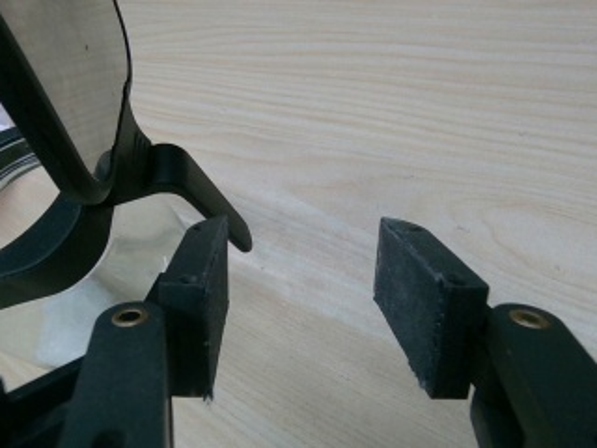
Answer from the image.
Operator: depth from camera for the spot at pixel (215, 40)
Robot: 31.5 cm
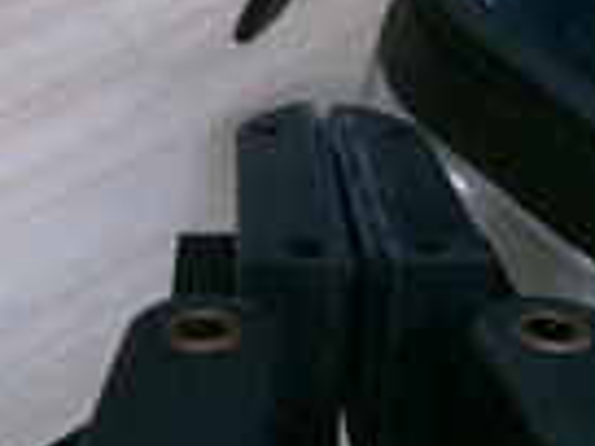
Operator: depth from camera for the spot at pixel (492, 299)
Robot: 8.1 cm
